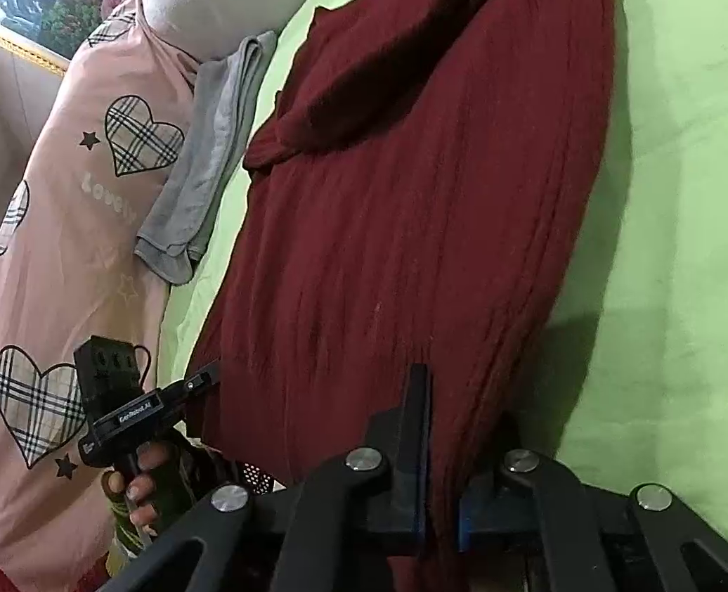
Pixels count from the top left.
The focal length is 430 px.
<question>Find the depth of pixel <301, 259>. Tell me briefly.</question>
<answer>30.6 centimetres from the camera.</answer>
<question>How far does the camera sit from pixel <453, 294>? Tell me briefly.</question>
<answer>12.7 centimetres from the camera.</answer>
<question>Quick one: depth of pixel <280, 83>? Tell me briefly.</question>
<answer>Around 64.1 centimetres.</answer>
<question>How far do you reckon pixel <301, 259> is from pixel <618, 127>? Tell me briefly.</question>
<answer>23.6 centimetres</answer>
